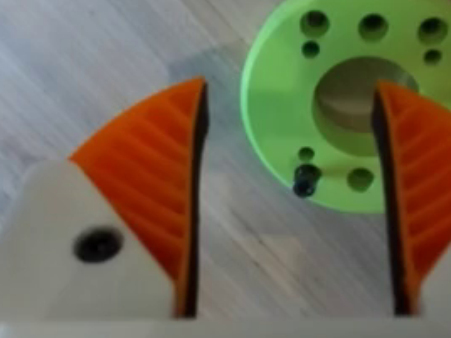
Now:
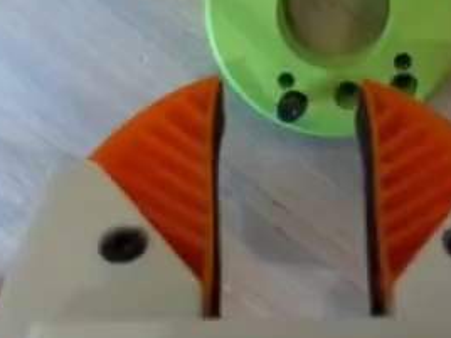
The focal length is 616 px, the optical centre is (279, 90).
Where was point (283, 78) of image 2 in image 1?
[304, 151]
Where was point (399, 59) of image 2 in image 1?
hidden
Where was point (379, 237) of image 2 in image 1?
on the gripper
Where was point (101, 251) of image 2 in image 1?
on the gripper
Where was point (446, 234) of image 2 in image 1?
on the gripper
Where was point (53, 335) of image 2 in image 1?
on the gripper
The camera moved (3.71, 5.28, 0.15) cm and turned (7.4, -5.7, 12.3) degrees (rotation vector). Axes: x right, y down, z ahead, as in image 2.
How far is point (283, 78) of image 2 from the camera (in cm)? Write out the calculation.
Match in image 1: (304, 151)
Lens distortion: small
With the camera's turn undone = (304, 151) rotated by (-7.4, 5.7, -12.3) degrees = (388, 220)
Disparity in y = 220 - 78 = 142 px
Pixels from centre = 220 - 90 = 130 px
Depth = (focal length · move down - pixels from centre · move ahead) / disparity = (616 · 5.28 - 130 · 0.15) / 142 = (3252.48 - 19.5) / 142 = 3232.98 / 142 = 22.8 cm
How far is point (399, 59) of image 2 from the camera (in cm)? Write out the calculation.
Match in image 1: hidden, so can't triangulate
Estimated depth ≈ 22.0 cm
